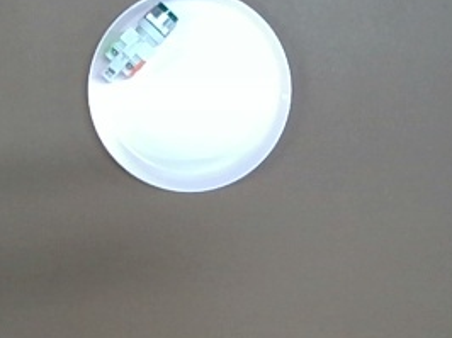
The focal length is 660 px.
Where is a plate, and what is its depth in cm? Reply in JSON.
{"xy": [197, 116], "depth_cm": 61.2}
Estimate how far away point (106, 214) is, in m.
0.63
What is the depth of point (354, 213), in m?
0.63
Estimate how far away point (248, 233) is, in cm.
63.1
